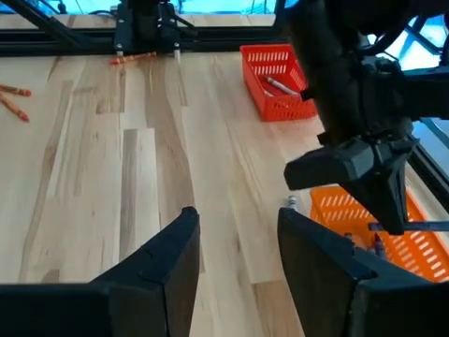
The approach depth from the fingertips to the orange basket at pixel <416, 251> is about 17 cm.
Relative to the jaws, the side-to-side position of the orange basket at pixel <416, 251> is 20 cm right.
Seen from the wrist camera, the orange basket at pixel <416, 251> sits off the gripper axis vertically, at 14 cm down.
